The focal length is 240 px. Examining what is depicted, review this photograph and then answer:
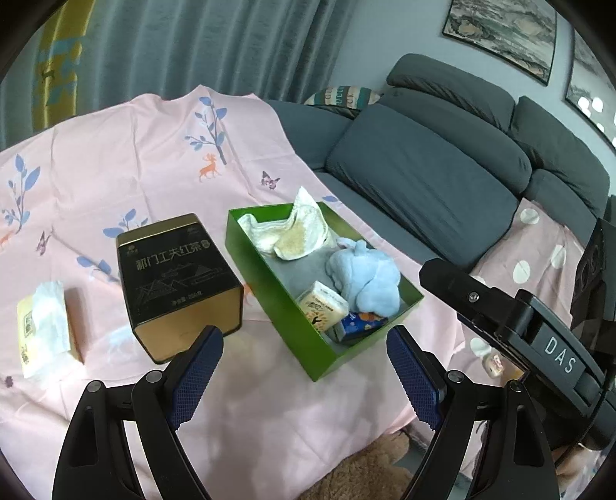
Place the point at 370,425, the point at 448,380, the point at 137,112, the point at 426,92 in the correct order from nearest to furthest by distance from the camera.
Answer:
the point at 448,380
the point at 370,425
the point at 137,112
the point at 426,92

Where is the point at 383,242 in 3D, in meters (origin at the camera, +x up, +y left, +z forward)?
(0.051, -0.191, 0.565)

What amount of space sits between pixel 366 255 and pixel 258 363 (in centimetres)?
18.5

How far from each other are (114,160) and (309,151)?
63.7 centimetres

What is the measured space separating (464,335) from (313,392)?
39.1 centimetres

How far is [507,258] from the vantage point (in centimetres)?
46.8

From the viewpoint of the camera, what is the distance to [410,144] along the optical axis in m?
0.658

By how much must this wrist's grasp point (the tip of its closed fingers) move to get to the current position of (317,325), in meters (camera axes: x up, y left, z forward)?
(-0.039, -0.014, 0.141)

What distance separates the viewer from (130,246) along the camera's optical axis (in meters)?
0.219

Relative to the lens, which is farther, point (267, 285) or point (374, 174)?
point (374, 174)

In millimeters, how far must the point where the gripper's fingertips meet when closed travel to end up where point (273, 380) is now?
158

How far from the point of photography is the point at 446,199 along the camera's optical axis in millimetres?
596

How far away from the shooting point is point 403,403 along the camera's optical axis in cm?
26.7

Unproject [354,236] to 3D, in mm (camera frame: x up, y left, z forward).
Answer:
(46, -86, 410)

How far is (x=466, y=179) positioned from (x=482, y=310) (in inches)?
28.06

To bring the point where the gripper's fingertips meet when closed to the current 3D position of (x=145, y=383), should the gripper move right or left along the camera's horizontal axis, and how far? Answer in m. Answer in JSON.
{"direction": "left", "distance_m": 0.058}

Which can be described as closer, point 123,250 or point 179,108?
point 123,250

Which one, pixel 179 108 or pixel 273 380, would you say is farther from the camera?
pixel 179 108

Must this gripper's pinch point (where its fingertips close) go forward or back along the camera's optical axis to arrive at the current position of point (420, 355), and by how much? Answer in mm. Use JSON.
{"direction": "back", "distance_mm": 48}

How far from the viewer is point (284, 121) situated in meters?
0.706

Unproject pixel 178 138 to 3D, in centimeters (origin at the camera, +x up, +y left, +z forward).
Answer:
(31.4, 32.3, 47.8)

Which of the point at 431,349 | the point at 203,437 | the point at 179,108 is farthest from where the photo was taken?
the point at 179,108

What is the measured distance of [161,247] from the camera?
0.757ft

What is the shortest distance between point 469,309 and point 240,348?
0.822 ft

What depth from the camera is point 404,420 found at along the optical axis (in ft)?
0.828

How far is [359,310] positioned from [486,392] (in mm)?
221

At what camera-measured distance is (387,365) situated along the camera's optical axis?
0.300 m
